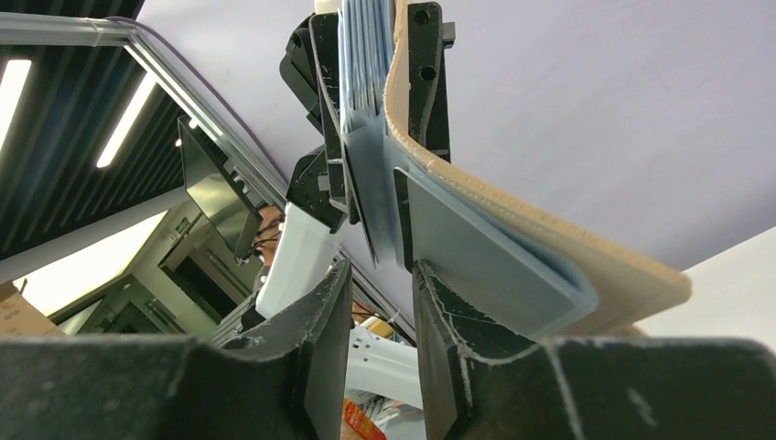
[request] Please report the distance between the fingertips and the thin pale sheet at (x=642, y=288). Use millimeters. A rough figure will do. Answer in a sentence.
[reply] The thin pale sheet sits 84 millimeters from the gripper's fingertips.
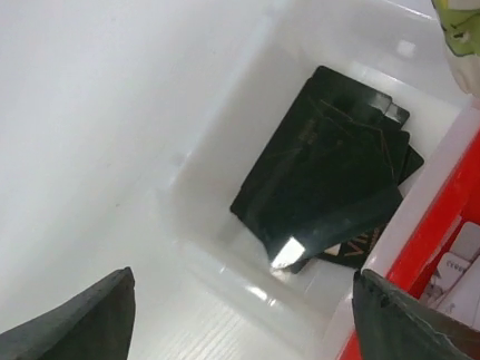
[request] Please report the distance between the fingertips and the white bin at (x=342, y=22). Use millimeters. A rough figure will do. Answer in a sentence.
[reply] The white bin sits 186 millimeters from the gripper's fingertips.
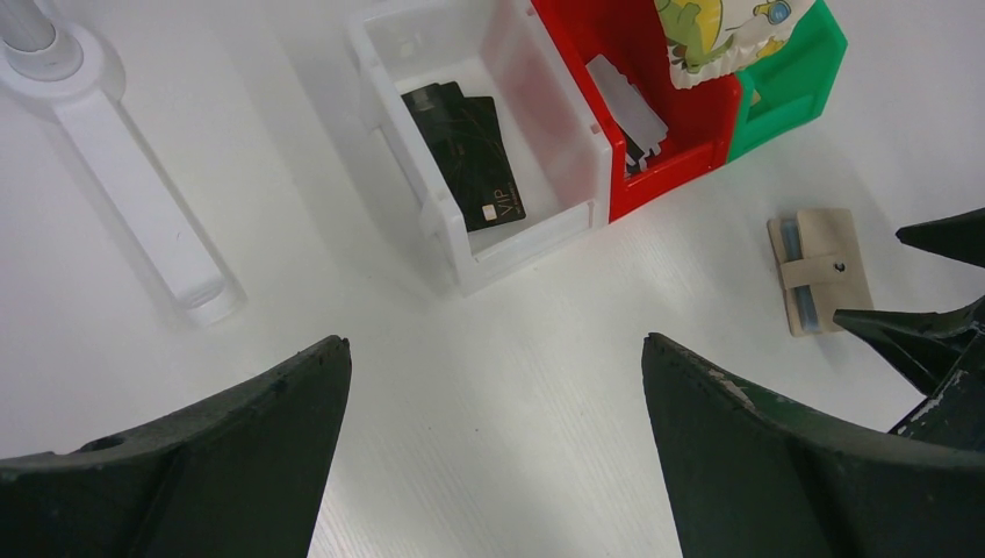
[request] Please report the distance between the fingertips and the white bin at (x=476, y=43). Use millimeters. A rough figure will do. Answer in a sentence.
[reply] The white bin sits 306 millimeters from the gripper's fingertips.
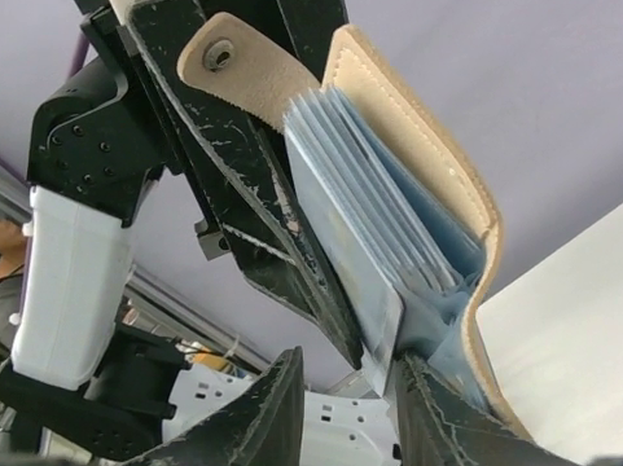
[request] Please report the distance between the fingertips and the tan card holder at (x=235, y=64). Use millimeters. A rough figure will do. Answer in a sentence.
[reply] The tan card holder sits 93 millimeters from the gripper's fingertips.
